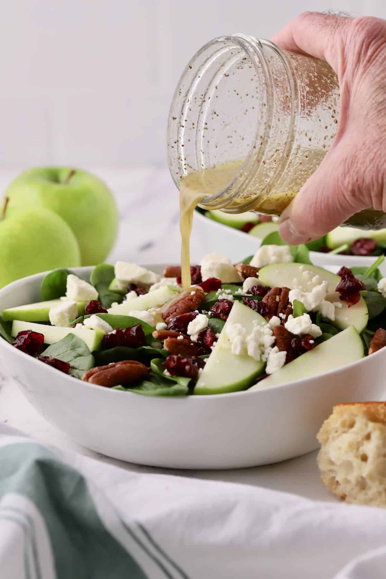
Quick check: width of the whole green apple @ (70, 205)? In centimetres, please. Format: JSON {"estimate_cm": 7.3}
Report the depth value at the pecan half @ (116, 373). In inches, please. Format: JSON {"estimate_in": 17.0}
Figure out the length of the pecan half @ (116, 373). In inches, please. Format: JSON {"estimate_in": 1.2}
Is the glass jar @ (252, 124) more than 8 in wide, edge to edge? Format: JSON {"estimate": false}
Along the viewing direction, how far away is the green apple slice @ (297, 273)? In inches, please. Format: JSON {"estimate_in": 20.5}
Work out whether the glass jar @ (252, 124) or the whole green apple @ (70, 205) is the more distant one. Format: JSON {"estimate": "whole green apple"}
